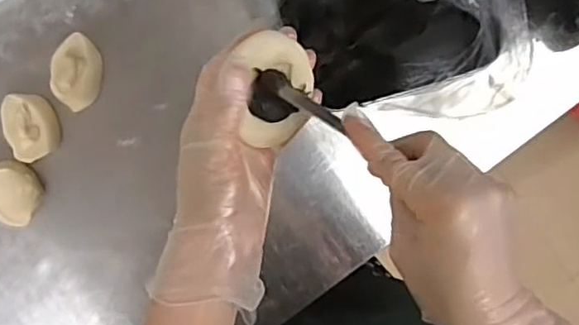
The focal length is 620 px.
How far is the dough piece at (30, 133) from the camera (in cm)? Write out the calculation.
Edges: (30, 94), (30, 165)
True size ≈ 6.5 cm
Size in the image = 165 - 94 = 71 px
Distance = focal length * true size / size in the image = 620 * 6.5 / 71 = 56.8 cm
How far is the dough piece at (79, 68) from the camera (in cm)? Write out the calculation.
Edges: (76, 32), (76, 113)
True size ≈ 7.4 cm
Size in the image = 113 - 32 = 81 px
Distance = focal length * true size / size in the image = 620 * 7.4 / 81 = 56.6 cm
